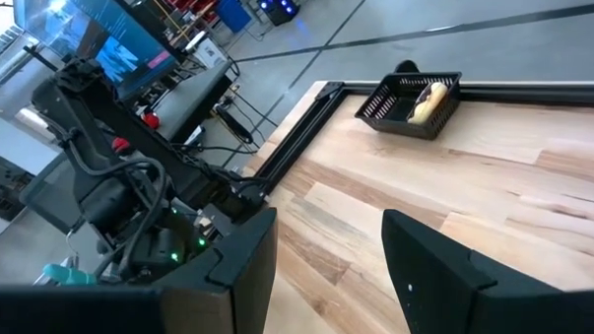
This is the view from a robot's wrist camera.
Input: Are the camera and the surface at <200, 45> separated by more than 200 centimetres? Return a boolean.
Output: true
Input: How far away from the viewer does the screen located at <118, 49> sit? Answer in a sentence.
Output: Along the camera's viewing axis, the screen located at <118, 49> is 95.8 centimetres out.
Input: What depth does the camera see the surface at <176, 102> at? Answer in a sentence.
Output: Relative to the camera, the surface at <176, 102> sits at a depth of 119.5 centimetres.
Input: Please report the distance between the lens and the surface at <141, 16>. Answer in a sentence.
Output: Seen from the camera, the surface at <141, 16> lies at a depth of 79.4 centimetres.
Input: camera to the surface at <14, 54> distance pls
Answer in a sentence.
Output: Relative to the camera, the surface at <14, 54> sits at a depth of 397.3 centimetres.
